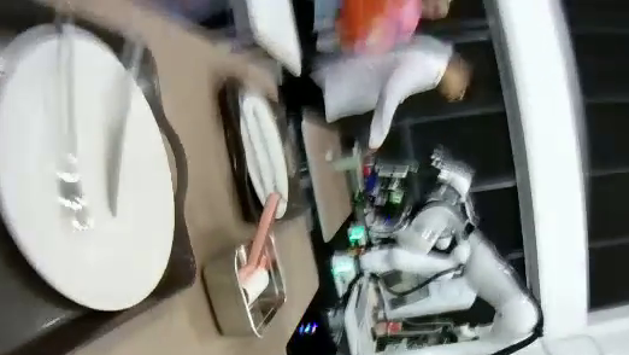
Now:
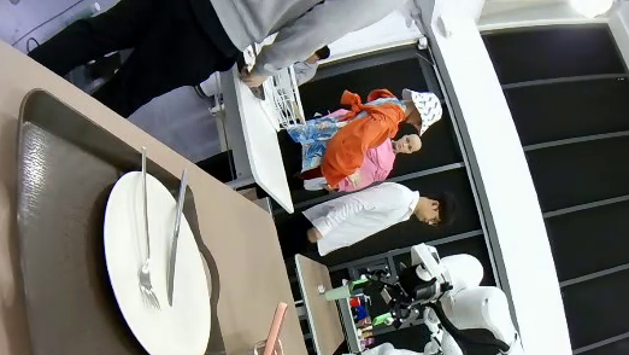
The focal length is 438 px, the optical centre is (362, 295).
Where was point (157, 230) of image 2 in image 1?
[89, 112]
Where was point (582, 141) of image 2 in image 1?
[619, 32]
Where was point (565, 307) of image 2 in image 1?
[584, 198]
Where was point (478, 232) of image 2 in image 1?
[501, 108]
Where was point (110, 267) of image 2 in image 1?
[2, 186]
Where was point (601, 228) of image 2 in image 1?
out of view
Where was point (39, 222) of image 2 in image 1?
out of view
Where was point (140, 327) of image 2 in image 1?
[56, 263]
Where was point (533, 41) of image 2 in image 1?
out of view
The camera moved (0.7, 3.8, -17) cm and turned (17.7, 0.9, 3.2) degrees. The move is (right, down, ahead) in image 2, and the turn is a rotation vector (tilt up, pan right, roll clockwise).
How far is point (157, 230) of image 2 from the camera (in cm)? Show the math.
Match in image 1: (89, 112)
Lens distortion: too large to triangulate
Depth ≈ 52.8 cm
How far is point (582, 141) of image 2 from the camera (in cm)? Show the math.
Match in image 1: (619, 32)
Lens distortion: too large to triangulate
Depth ≈ 444.3 cm
